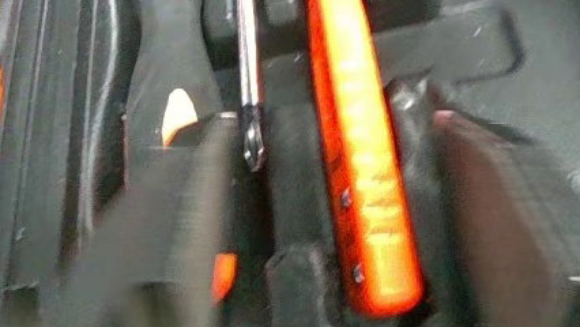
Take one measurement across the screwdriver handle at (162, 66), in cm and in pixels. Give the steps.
Real size ~ 1.7 cm
Edge pixels: (135, 66), (211, 66)
Size in pixels = 211 - 135 = 76 px
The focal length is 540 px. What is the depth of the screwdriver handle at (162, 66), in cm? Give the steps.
Distance from the camera = focal length * real size / size in pixels = 540 * 1.7 / 76 = 12.1 cm
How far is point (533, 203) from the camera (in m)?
0.066
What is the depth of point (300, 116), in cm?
11.5
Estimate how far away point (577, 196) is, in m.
0.068
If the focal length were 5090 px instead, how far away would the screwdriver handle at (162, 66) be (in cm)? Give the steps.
Distance from the camera = focal length * real size / size in pixels = 5090 * 1.7 / 76 = 113.9 cm
